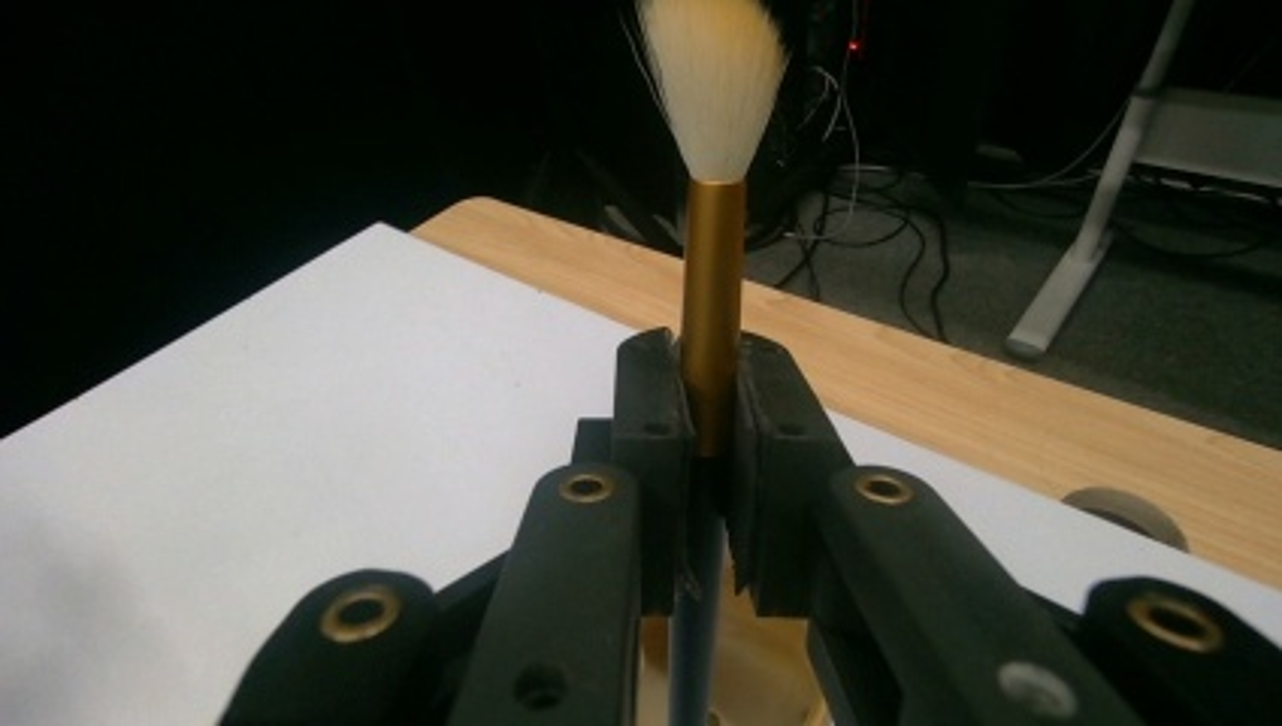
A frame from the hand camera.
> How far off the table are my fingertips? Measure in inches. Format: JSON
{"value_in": 6.7}
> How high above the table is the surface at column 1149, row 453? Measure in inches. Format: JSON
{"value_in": 0.0}
